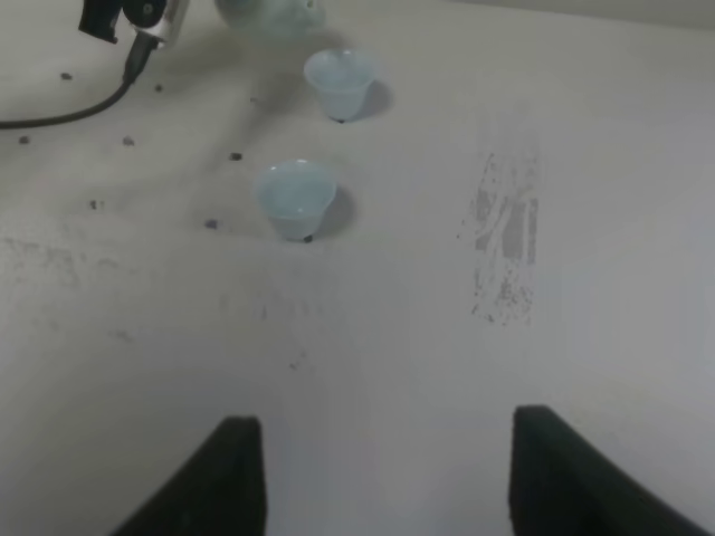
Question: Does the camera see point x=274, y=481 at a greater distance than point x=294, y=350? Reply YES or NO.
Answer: NO.

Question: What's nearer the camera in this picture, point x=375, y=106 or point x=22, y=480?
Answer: point x=22, y=480

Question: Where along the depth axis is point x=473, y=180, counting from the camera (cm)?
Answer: 43.3

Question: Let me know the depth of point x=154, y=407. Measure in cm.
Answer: 32.4

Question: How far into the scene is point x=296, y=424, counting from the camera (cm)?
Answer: 31.7

